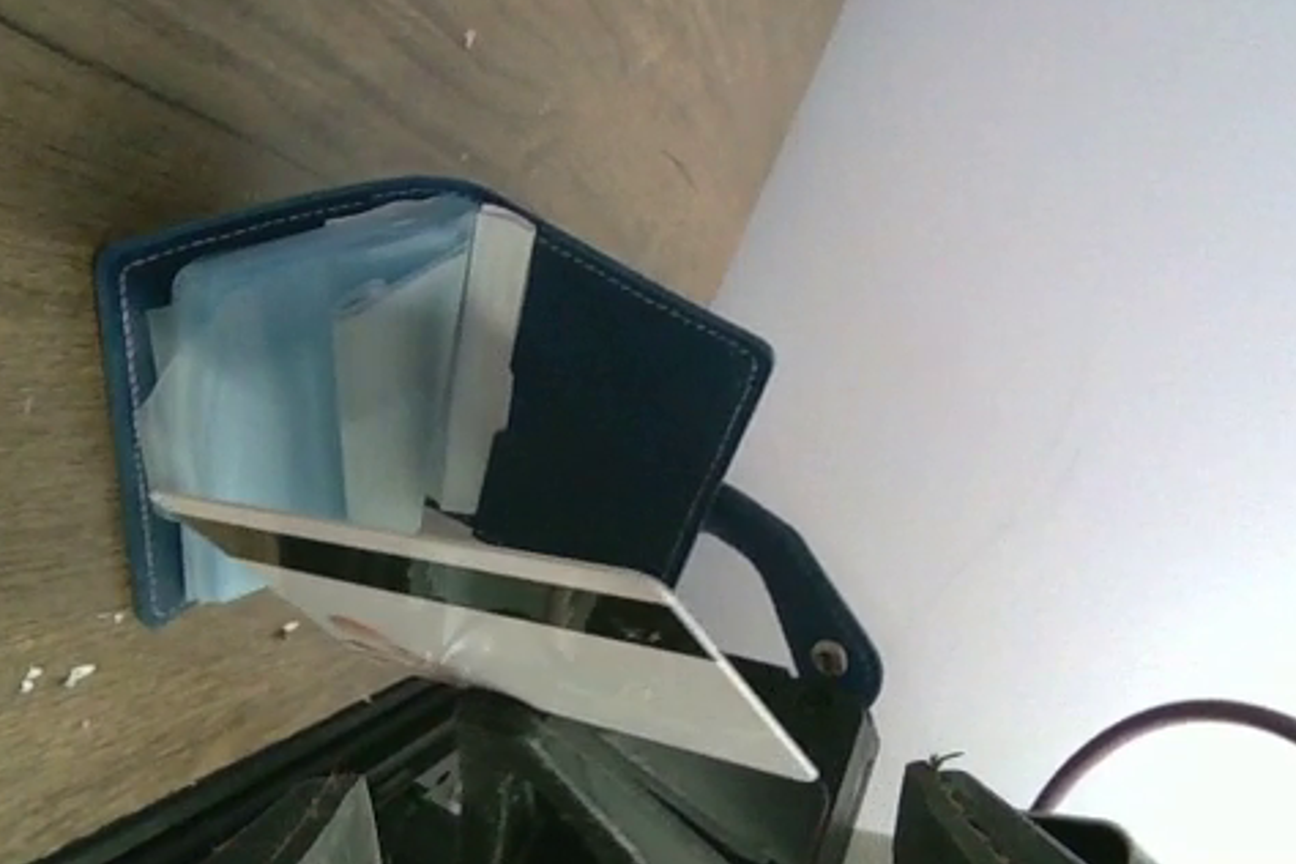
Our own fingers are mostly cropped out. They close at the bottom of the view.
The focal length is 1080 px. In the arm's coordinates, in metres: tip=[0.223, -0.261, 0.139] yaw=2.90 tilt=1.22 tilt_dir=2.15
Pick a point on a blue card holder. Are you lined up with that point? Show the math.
Blue card holder: pixel (632, 397)
Going straight down, the gripper lands: left of the image
Offset right in the image ≈ 0.081 m
Offset up in the image ≈ -0.089 m
Image right, in the arm's axes = (cos(yaw), sin(yaw)) = (cos(2.90), sin(2.90)) = (-0.971, 0.239)
Image up, in the arm's axes = (-sin(yaw), cos(yaw)) = (-0.239, -0.971)
Move = offset right * image right + offset up * image up = 0.081 * (-0.971, 0.239) + (-0.089) * (-0.239, -0.971) = (-0.057, 0.106) m
New position = tip + move = (0.223, -0.261) + (-0.057, 0.106) = (0.166, -0.155) m
Distance to move = sqrt((-0.057)^2 + 0.106^2) = 0.120 m
Lined up (within 0.02 m)? 0.120 >= 0.02, so no
